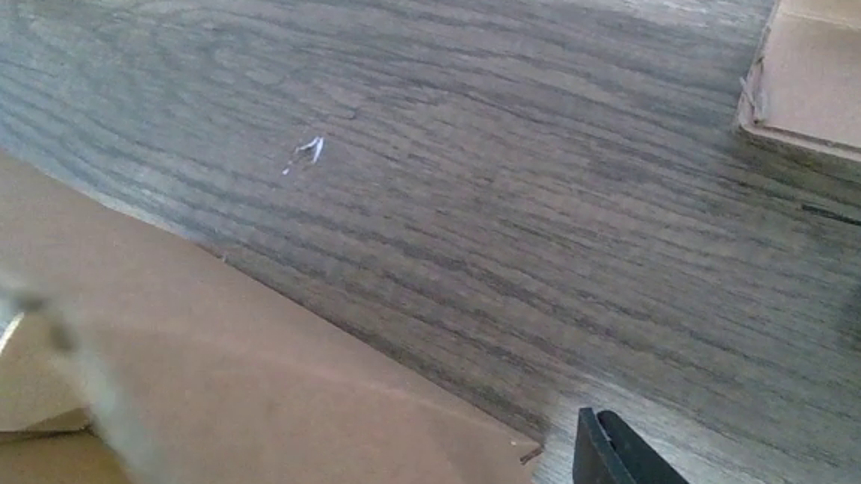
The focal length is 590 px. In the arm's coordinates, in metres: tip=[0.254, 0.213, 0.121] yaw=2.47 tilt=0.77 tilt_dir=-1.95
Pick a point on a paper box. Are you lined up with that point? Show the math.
Paper box: pixel (852, 81)
Where the gripper would land if it went straight down: (573, 428)
Error right in the image ≈ 0.094 m
Error up in the image ≈ 0.102 m
Image right, in the arm's axes = (cos(yaw), sin(yaw)) = (cos(2.47), sin(2.47)) = (-0.783, 0.622)
Image up, in the arm's axes = (-sin(yaw), cos(yaw)) = (-0.622, -0.783)
Move = error right × image right + error up × image up = 0.094 × (-0.783, 0.622) + 0.102 × (-0.622, -0.783) = (-0.137, -0.021) m
Goal = tip + move = (0.254, 0.213) + (-0.137, -0.021) = (0.117, 0.192) m
Length of the move = √((-0.137)² + (-0.021)²) = 0.139 m
Lined up (within 0.02 m)? 0.139 ≥ 0.02, so no
